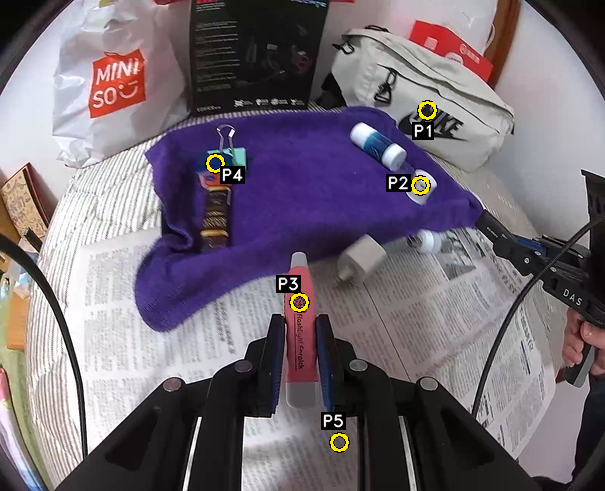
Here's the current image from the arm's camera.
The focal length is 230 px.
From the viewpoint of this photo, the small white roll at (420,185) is 24 centimeters away.
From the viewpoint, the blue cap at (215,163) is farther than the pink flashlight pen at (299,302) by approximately 7 centimeters.
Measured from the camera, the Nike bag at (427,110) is 28 centimeters away.
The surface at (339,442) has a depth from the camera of 12 centimeters.
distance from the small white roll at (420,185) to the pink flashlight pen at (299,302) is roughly 21 centimeters
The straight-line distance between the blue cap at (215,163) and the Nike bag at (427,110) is 35 centimeters.
